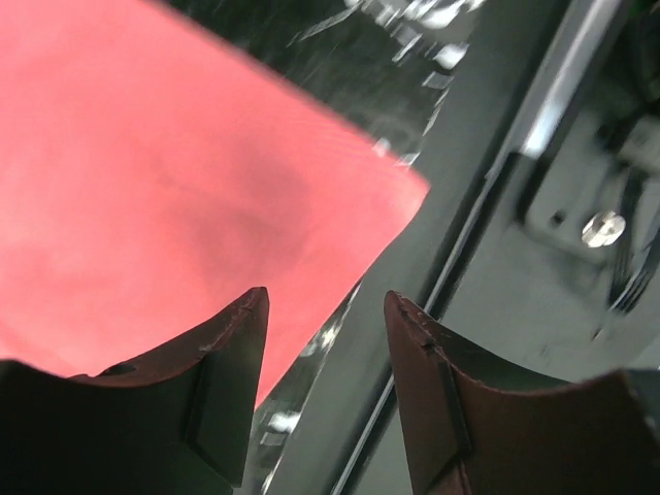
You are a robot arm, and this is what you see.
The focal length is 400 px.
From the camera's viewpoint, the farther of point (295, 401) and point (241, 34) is point (295, 401).
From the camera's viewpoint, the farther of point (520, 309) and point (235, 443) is point (520, 309).
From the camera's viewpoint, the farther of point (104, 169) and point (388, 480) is point (388, 480).
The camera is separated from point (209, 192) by 17.7 centimeters.
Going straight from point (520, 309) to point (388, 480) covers 11.4 centimeters.
